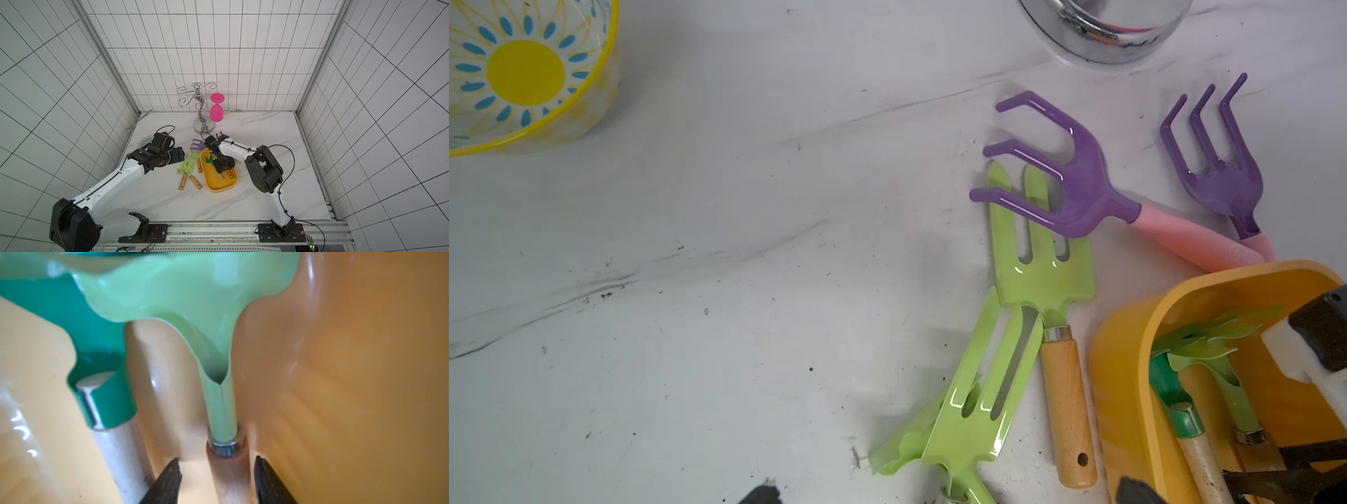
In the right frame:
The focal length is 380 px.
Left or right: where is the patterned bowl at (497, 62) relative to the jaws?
Left

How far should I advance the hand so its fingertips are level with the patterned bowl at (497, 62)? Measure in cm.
14.5 centimetres

